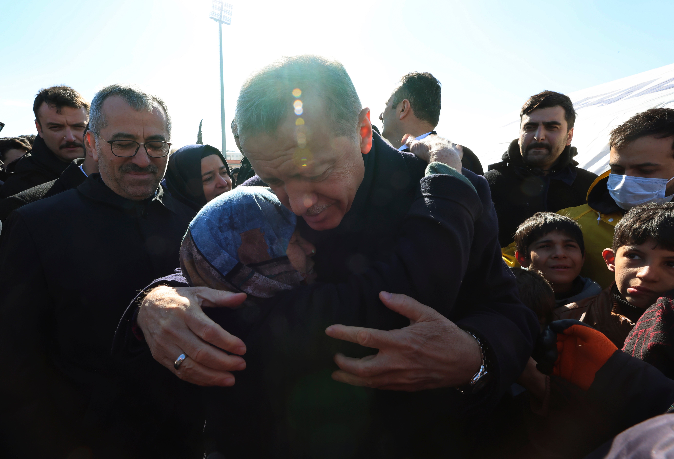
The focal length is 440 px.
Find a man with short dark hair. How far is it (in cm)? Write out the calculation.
Pixel: (538, 166)
Endpoints: (511, 265), (563, 95)
Size in pixels = √((563 - 511)² + (265 - 95)²) = 178 px
Actual size ≈ 61.4 cm
Distance = focal length × actual size / size in pixels = 440 × 61.4 / 178 = 151.8 cm
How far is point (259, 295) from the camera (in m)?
0.503
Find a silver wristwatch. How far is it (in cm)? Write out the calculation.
Pixel: (480, 373)
Endpoints: (474, 393), (478, 338)
Size in pixels = √((478 - 474)² + (393 - 338)²) = 55 px
Actual size ≈ 6.5 cm
Distance = focal length × actual size / size in pixels = 440 × 6.5 / 55 = 52.0 cm
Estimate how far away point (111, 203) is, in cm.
96.5
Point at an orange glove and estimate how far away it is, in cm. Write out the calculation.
Pixel: (574, 352)
Endpoints: (538, 348), (612, 354)
Size in pixels = √((612 - 538)² + (354 - 348)²) = 74 px
Actual size ≈ 10.2 cm
Distance = focal length × actual size / size in pixels = 440 × 10.2 / 74 = 60.6 cm
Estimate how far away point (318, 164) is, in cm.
54.2
